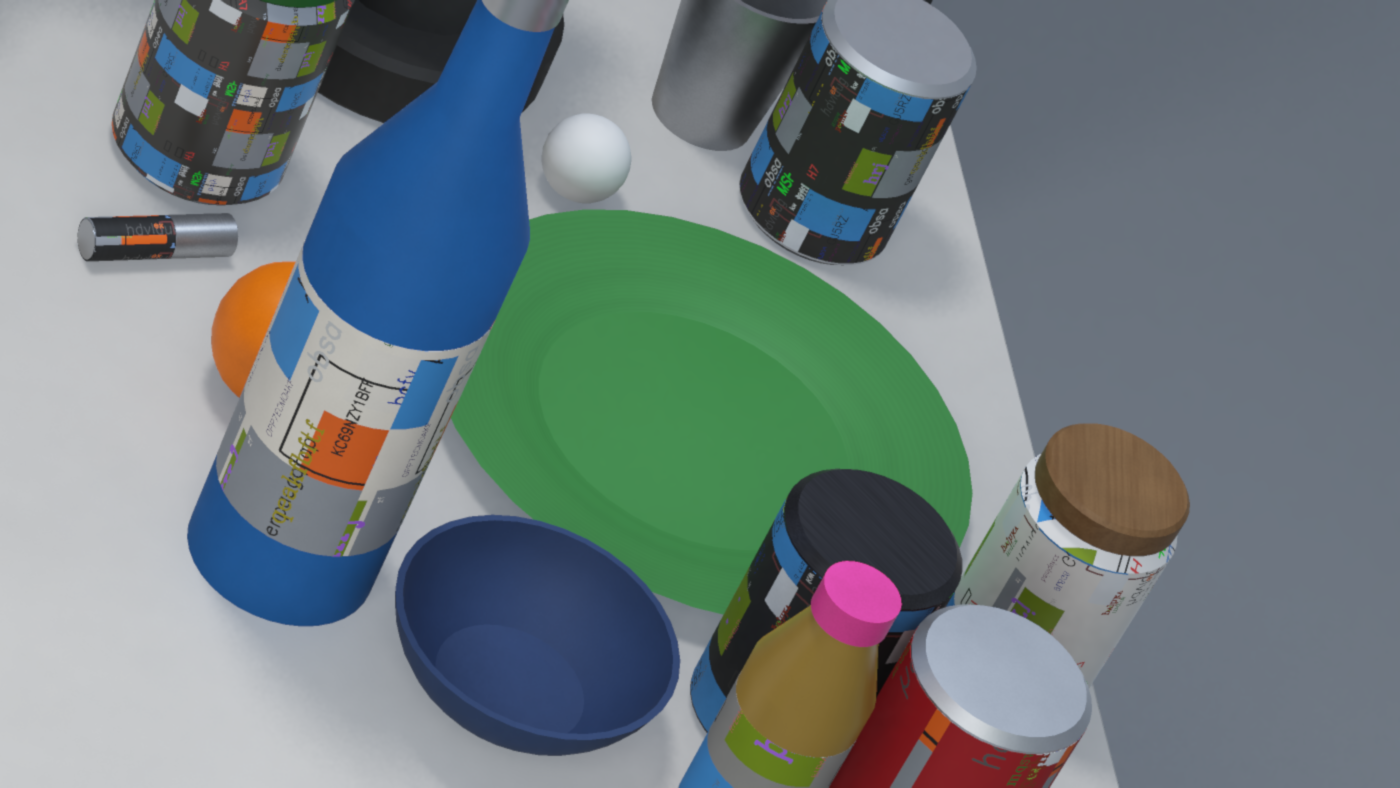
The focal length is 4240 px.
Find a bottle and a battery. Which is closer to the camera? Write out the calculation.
Bottle: pixel (802, 690), depth ≈ 153.3 cm
Battery: pixel (157, 237), depth ≈ 174.4 cm
Depths: 153.3 < 174.4
Closer to the camera: bottle
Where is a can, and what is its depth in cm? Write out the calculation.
Location: (856, 128)
Endpoints: (783, 89), (929, 162)
Size in the image = √((929 − 783)² + (162 − 89)²) = 163 px
Actual size ≈ 7.3 cm
Depth = focal length × actual size ÷ size in the image = 4240 × 7.3 ÷ 163 = 189.9 cm
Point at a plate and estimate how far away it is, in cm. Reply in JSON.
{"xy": [691, 396], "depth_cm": 181.5}
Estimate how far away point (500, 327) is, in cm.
179.1
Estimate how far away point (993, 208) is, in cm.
352.5
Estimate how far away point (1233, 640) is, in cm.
323.0
